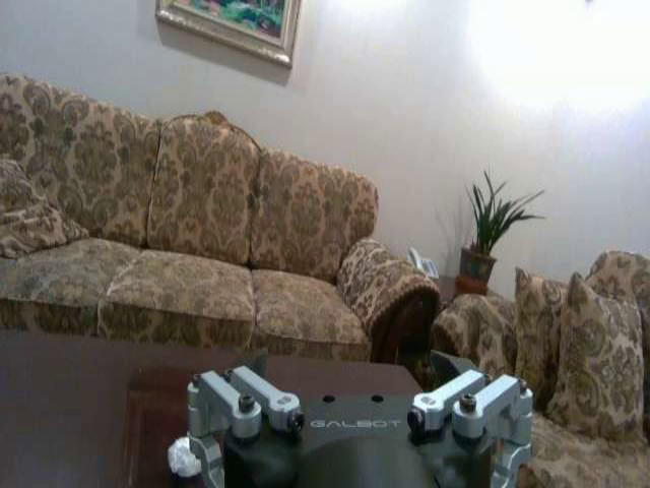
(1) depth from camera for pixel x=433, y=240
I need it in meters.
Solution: 2.65
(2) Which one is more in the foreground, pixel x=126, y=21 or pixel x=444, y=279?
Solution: pixel x=126, y=21
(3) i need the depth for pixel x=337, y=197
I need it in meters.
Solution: 2.03
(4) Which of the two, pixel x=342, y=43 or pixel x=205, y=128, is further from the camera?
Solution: pixel x=342, y=43
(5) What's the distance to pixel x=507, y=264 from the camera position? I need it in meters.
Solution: 2.82
